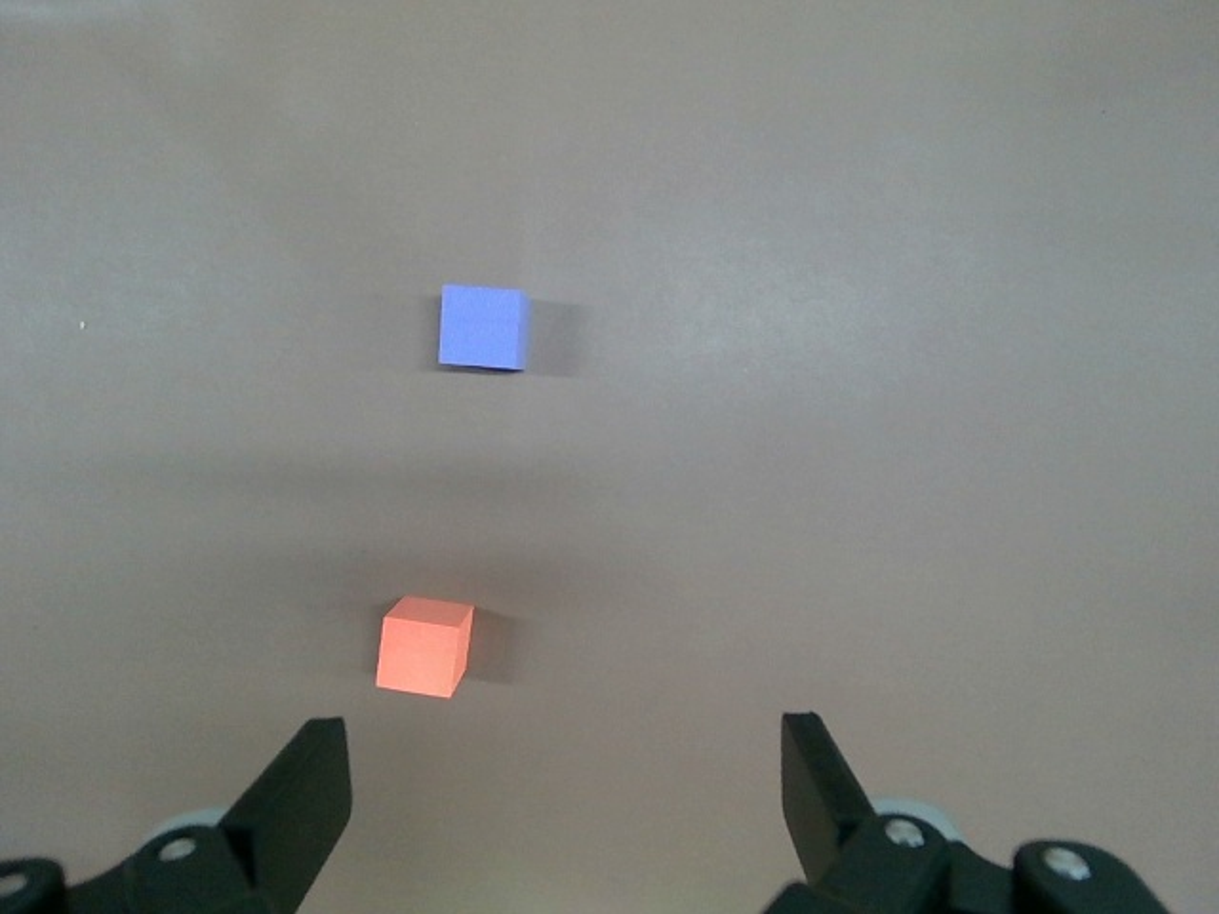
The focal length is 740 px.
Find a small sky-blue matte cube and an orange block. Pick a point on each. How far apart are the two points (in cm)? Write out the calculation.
Small sky-blue matte cube: pixel (484, 322), depth ≈ 56.1 cm
Orange block: pixel (425, 633), depth ≈ 59.2 cm
Offset across the image ≈ 24.9 cm
Depth offset = 59.2 - 56.1 = 3.1 cm
Straight-line distance = sqrt(offset across the image^2 + depth offset^2) = sqrt(24.9^2 + 3.1^2) = 25.1 cm
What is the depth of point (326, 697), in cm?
66.5
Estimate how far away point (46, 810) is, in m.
0.68
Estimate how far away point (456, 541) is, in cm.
64.4
